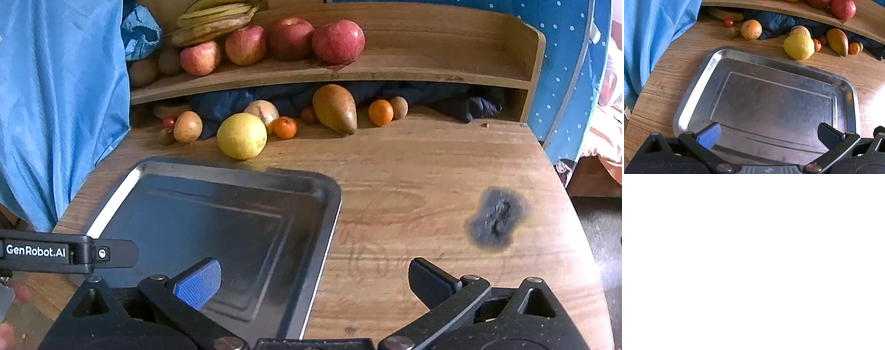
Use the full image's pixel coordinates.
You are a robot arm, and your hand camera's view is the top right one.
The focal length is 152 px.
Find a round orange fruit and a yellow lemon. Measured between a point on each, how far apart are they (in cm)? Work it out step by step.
Round orange fruit: at (751, 29), depth: about 33.3 cm
Yellow lemon: at (798, 45), depth: about 30.8 cm
Offset across the image: about 11.3 cm
Depth offset = 33.3 - 30.8 = 2.5 cm
Distance = sqrt(offset across the image^2 + depth offset^2) = sqrt(11.3^2 + 2.5^2) = 11.6 cm
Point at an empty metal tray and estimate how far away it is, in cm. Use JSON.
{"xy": [700, 78], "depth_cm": 26.5}
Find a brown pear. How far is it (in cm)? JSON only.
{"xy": [837, 41], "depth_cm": 35.1}
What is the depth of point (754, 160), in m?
0.219
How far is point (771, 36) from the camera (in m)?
0.370
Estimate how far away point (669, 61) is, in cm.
29.6
